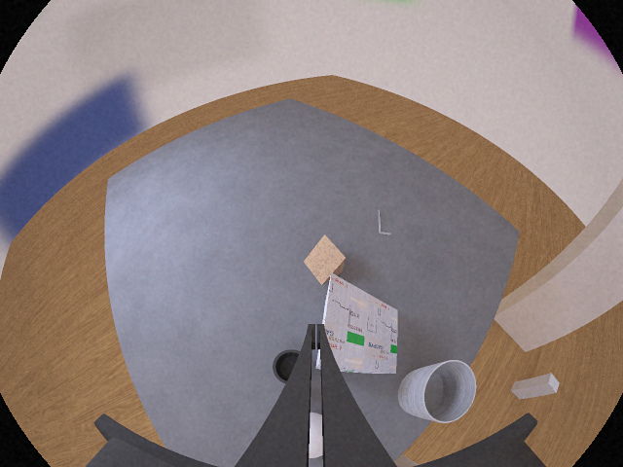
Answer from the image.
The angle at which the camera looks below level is 52 degrees.
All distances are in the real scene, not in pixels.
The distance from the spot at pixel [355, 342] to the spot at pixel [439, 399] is 0.159 m.
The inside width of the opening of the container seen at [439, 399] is 0.067 m.
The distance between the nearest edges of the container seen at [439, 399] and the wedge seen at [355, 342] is 0.013 m.
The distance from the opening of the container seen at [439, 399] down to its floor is 0.066 m.
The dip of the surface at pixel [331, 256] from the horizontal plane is 48 degrees.
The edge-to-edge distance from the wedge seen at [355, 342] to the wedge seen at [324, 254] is 0.028 m.
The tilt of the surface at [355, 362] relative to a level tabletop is 41 degrees.
